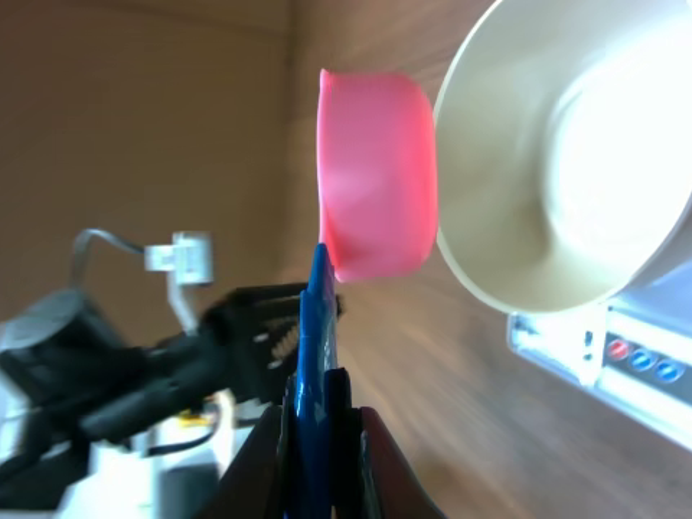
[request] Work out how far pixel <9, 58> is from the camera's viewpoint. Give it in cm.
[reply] 75.2
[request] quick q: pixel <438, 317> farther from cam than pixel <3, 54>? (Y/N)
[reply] N
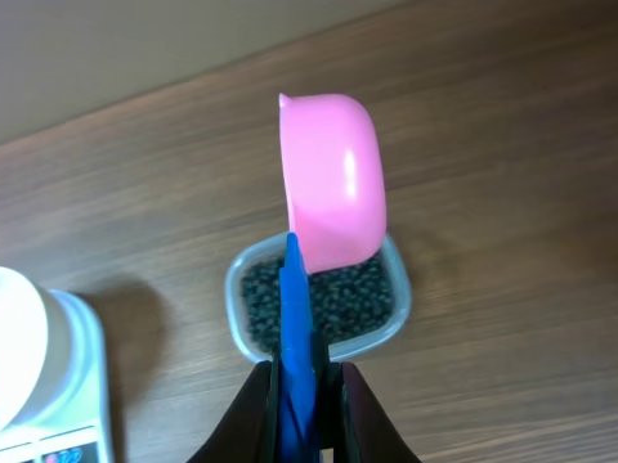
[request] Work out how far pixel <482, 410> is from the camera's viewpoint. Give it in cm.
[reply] 38.0
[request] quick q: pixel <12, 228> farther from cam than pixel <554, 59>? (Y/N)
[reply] Y
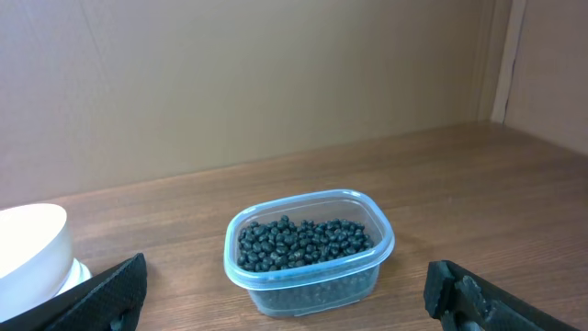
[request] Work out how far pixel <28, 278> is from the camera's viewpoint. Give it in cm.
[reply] 26.2
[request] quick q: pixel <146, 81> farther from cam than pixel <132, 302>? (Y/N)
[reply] Y
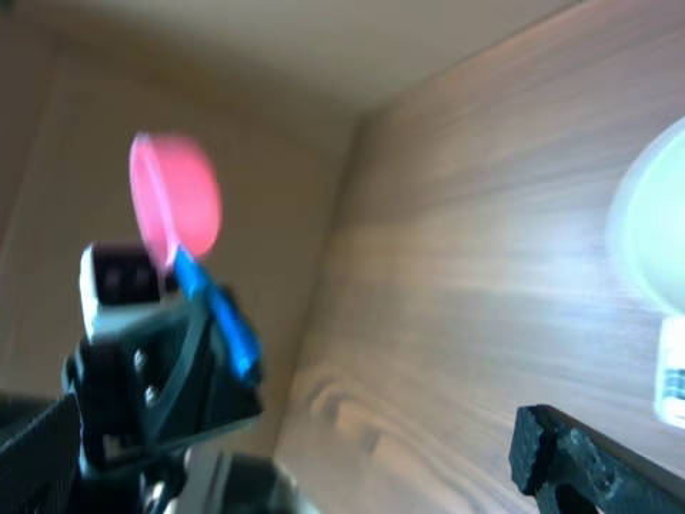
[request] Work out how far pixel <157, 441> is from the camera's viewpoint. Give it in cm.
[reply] 21.5
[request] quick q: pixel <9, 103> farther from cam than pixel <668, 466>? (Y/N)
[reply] Y
